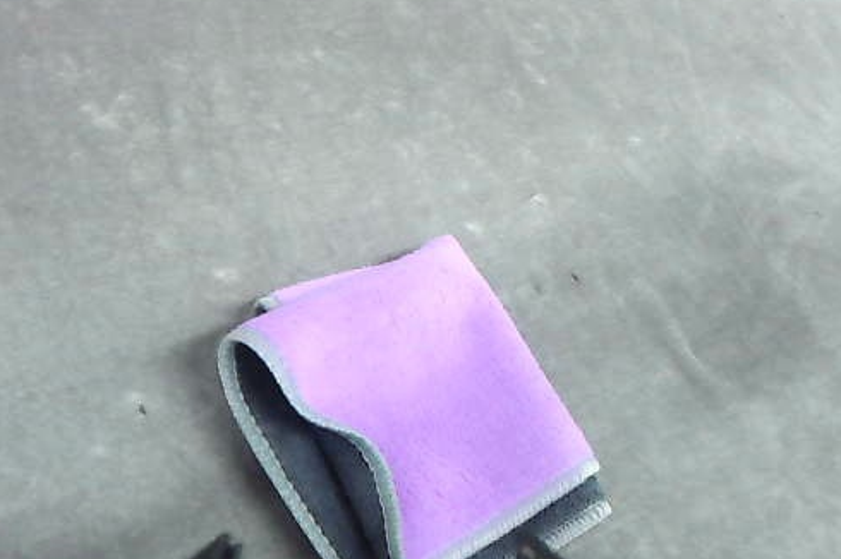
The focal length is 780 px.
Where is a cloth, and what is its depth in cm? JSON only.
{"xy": [414, 426], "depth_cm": 27.8}
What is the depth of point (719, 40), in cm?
54.7
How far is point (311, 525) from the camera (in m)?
0.270
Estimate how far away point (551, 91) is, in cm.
45.3
